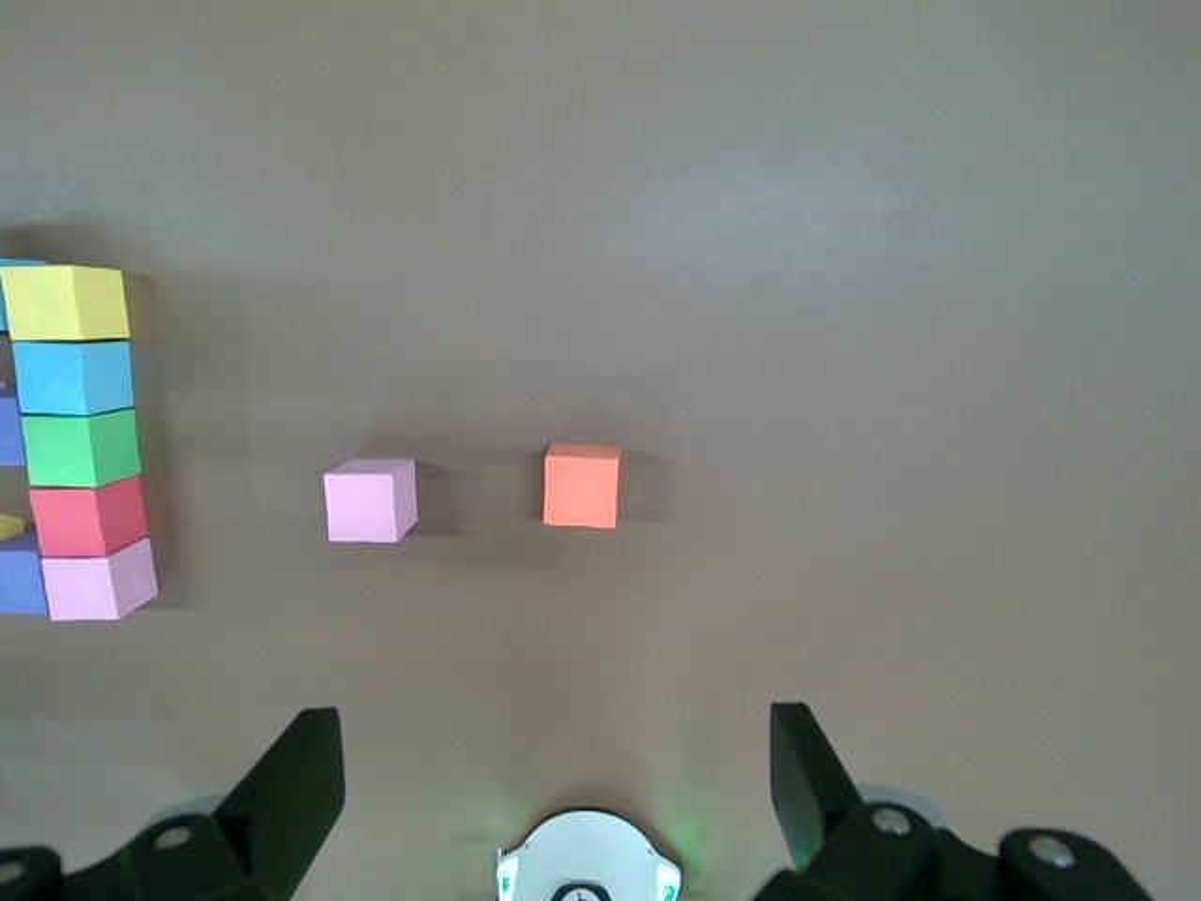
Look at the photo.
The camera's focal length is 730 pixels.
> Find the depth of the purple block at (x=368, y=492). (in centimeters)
about 61.1 cm
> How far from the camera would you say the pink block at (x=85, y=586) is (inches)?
about 25.4 in
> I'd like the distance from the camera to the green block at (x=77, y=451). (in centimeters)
about 62.0 cm
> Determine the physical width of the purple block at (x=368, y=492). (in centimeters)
about 7.4 cm
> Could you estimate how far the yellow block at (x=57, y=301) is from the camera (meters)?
about 0.592 m
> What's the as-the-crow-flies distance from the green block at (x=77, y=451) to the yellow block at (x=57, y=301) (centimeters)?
about 12.7 cm
